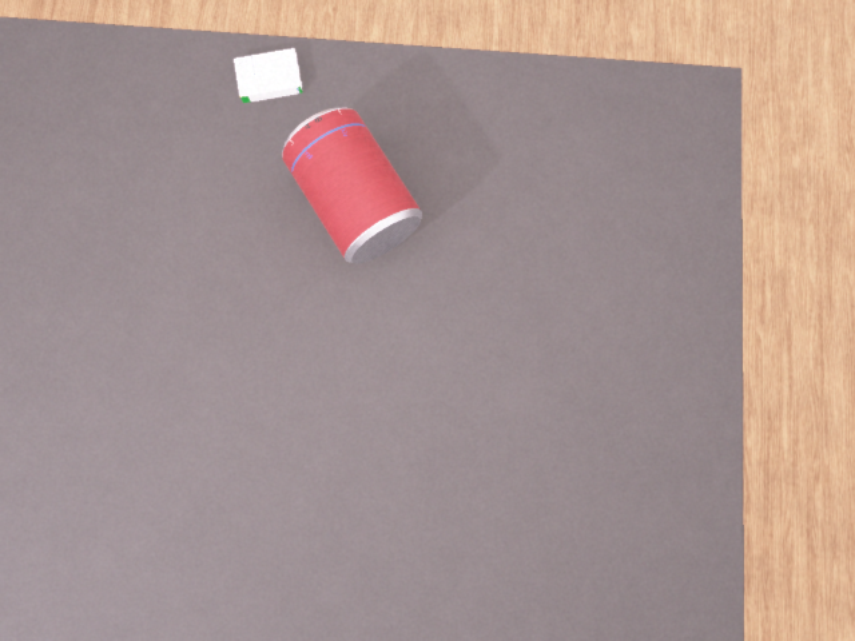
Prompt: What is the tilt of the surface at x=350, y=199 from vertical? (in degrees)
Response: 73°

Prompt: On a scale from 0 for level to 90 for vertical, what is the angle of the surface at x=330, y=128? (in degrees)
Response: 10°

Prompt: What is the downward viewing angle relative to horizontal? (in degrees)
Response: 79°

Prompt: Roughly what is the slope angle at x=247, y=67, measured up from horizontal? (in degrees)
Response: 0°

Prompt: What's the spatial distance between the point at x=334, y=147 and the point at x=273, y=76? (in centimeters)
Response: 12.8 centimeters

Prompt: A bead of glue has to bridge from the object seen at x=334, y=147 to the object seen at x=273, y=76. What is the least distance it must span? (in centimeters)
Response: 5.9 centimeters

